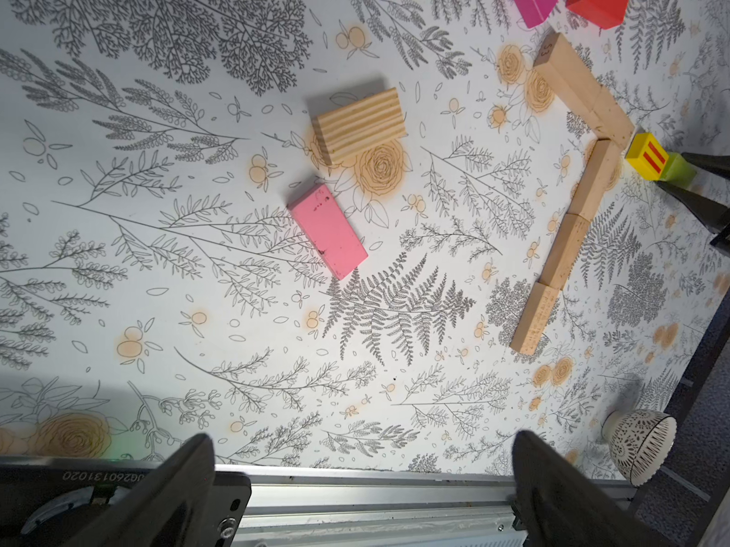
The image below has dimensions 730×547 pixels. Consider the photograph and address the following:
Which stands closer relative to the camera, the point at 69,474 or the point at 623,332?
the point at 69,474

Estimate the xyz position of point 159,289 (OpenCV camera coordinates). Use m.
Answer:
(-0.129, 0.009, 0.190)

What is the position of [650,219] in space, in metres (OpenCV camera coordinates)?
(0.375, -0.067, 0.411)

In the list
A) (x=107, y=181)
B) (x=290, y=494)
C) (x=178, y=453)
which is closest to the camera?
(x=178, y=453)

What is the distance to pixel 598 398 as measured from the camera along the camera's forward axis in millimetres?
478

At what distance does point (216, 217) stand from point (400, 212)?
136 millimetres

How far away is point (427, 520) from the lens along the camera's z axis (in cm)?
36.8

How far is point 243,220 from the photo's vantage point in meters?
0.20

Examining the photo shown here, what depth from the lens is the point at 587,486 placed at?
0.07m

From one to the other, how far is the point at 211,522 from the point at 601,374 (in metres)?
0.52

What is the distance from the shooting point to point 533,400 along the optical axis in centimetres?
40.2

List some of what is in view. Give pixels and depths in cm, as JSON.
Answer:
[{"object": "pink block", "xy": [325, 232], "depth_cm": 21.1}, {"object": "ridged wooden block", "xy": [359, 126], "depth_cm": 20.2}]

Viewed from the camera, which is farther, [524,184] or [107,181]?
[524,184]

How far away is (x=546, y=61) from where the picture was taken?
25.6 centimetres

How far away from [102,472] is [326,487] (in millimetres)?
178

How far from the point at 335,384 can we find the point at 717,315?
2.659 feet

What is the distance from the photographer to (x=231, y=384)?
225 mm

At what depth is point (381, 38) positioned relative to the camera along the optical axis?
20.8 centimetres
